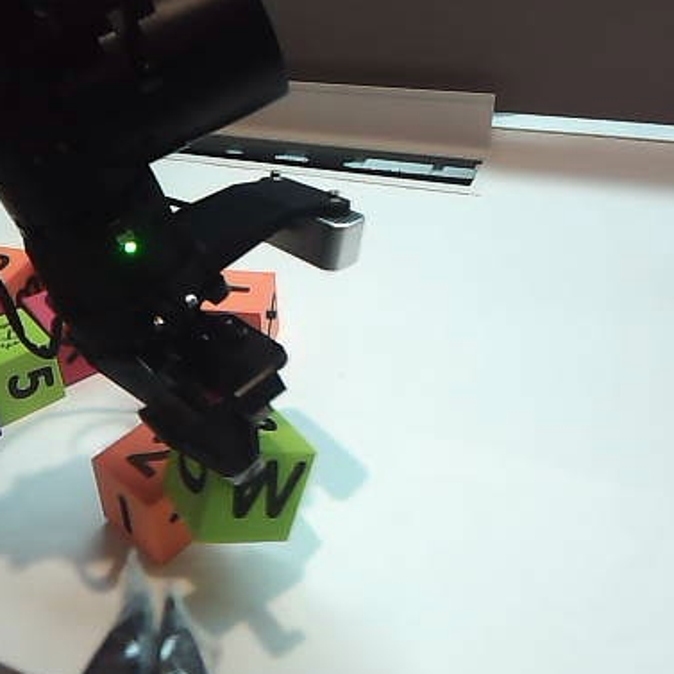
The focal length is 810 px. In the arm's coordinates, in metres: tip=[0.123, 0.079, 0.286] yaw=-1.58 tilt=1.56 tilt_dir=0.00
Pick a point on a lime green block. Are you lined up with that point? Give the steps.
Lime green block: at (258, 510)
Where the gripper would land if lowered straight down: below the picture
Offset right in the picture: about -0.002 m
Offset up in the picture: about 0.210 m
Picture right, in the arm's axes = (cos(yaw), sin(yaw)) = (cos(-1.58), sin(-1.58)) = (-0.009, -1.000)
Picture up, in the arm's axes = (-sin(yaw), cos(yaw)) = (1.000, -0.009)
Move = offset right * picture right + offset up * picture up = -0.002 * (-0.009, -1.000) + 0.210 * (1.000, -0.009) = (0.210, 0.000) m
Target = tip + move = (0.123, 0.079) + (0.210, 0.000) = (0.333, 0.079) m
Distance to move = sqrt(0.210^2 + 0.000^2) = 0.210 m
Lined up (within 0.02 m)? 0.210 >= 0.02, so no
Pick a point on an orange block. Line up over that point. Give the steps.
Orange block: at (131, 467)
Where the gripper would land if lowered straight down: below the picture
Offset right in the picture: about -0.070 m
Offset up in the picture: about 0.255 m
Picture right, in the arm's axes = (cos(yaw), sin(yaw)) = (cos(-1.58), sin(-1.58)) = (-0.009, -1.000)
Picture up, in the arm's axes = (-sin(yaw), cos(yaw)) = (1.000, -0.009)
Move = offset right * picture right + offset up * picture up = -0.070 * (-0.009, -1.000) + 0.255 * (1.000, -0.009) = (0.256, 0.068) m
Target = tip + move = (0.123, 0.079) + (0.256, 0.068) = (0.379, 0.147) m
Distance to move = sqrt(0.256^2 + 0.068^2) = 0.265 m
Lined up before moving (within 0.02 m)? 0.265 >= 0.02, so no
